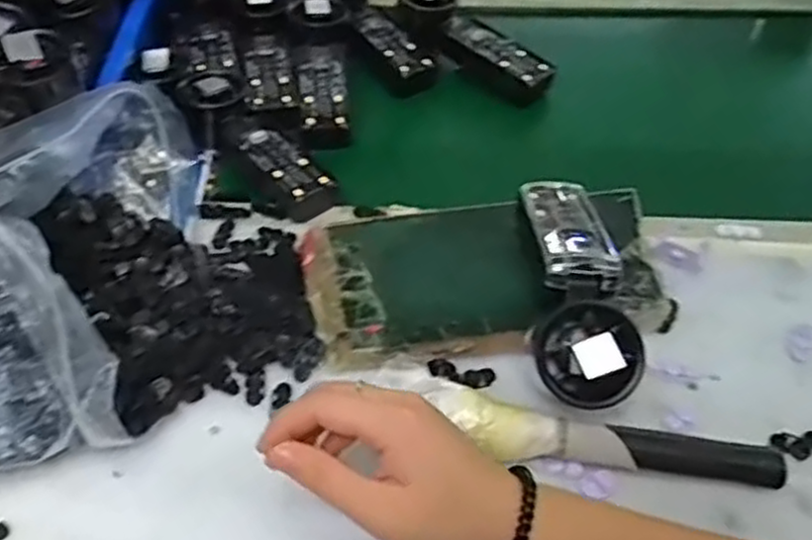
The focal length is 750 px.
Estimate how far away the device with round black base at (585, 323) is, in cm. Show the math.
Opposite edges: (548, 181), (602, 410)
Physical size ≈ 14.3 cm
Size in pixels = √((602 - 548)² + (410 - 181)²) = 235 px
Distance from the camera = focal length × physical size / size in pixels = 750 × 14.3 / 235 = 45.6 cm
